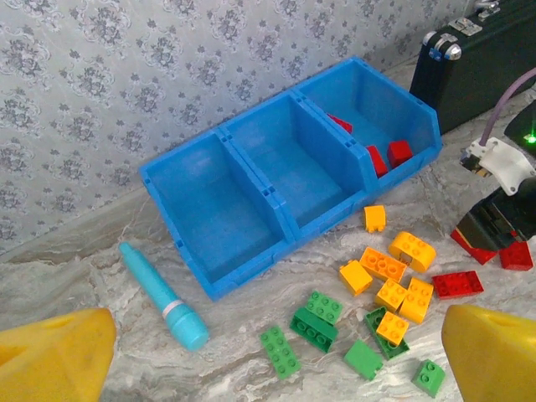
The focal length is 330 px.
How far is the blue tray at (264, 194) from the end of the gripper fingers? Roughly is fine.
0.40 metres away.
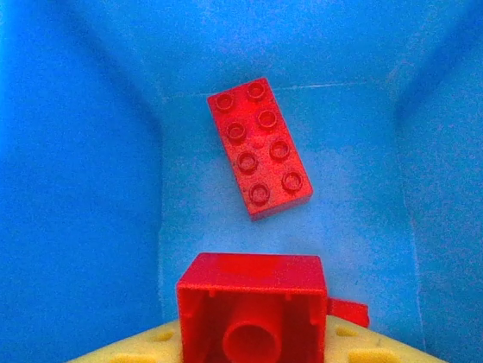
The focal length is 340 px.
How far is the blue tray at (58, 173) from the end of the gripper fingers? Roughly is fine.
0.07 metres away.
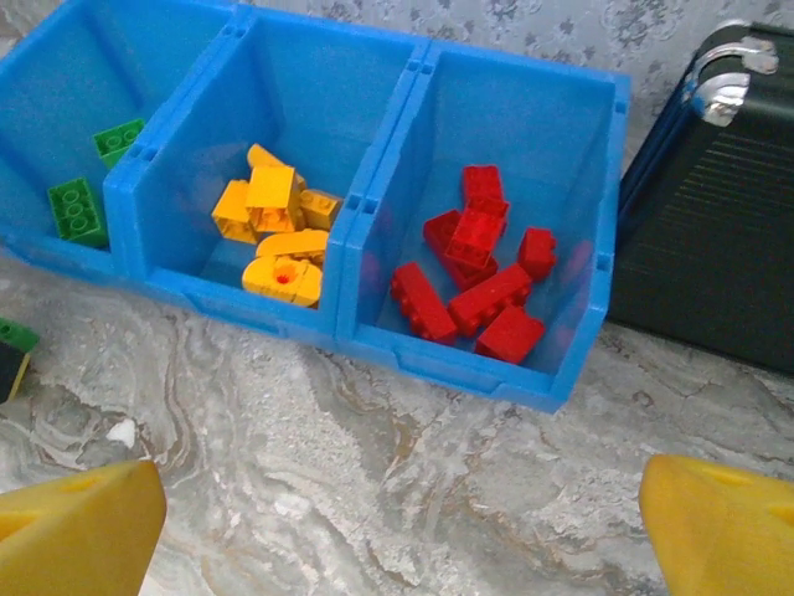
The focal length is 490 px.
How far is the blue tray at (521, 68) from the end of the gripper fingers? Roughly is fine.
0.35 metres away.
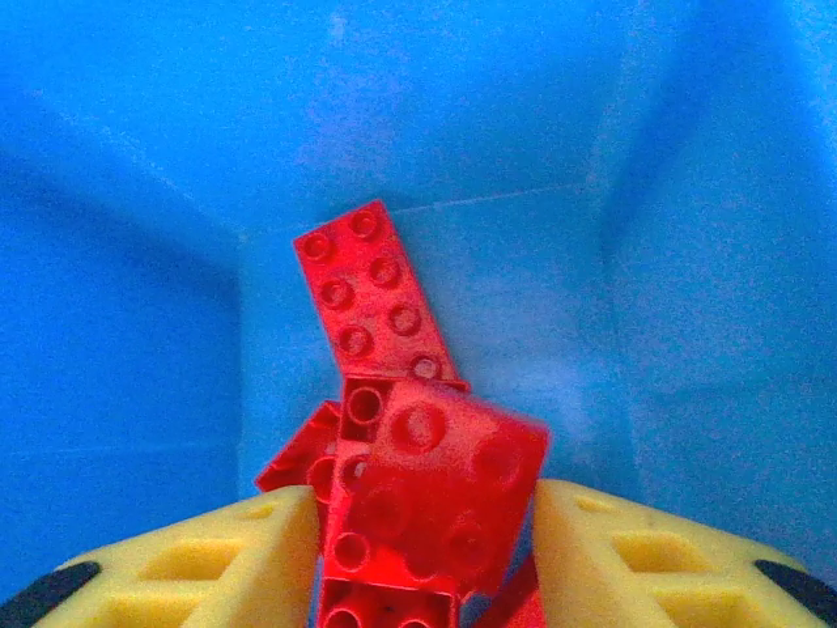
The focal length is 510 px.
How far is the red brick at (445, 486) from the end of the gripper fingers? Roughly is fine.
0.01 metres away.
